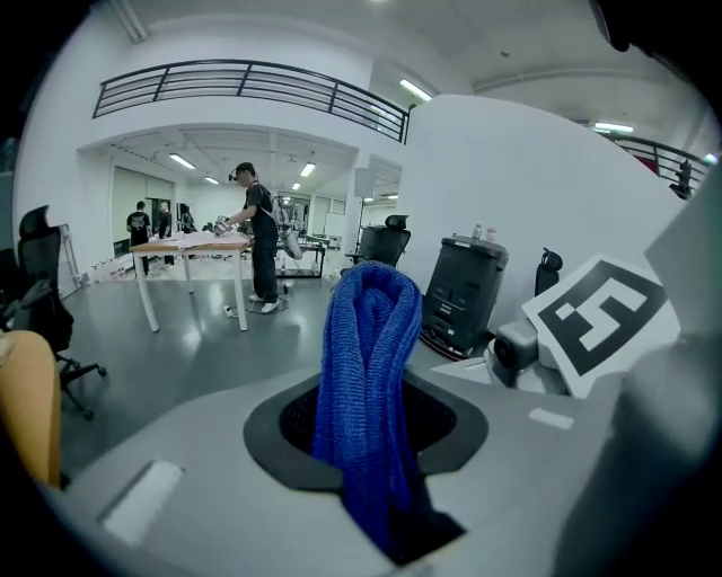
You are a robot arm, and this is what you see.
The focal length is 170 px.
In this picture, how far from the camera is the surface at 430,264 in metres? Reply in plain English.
Approximately 2.51 meters.

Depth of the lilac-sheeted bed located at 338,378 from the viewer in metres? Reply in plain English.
I can't see the lilac-sheeted bed here.

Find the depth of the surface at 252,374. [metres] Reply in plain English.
I'd estimate 0.94 meters.

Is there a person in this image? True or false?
True

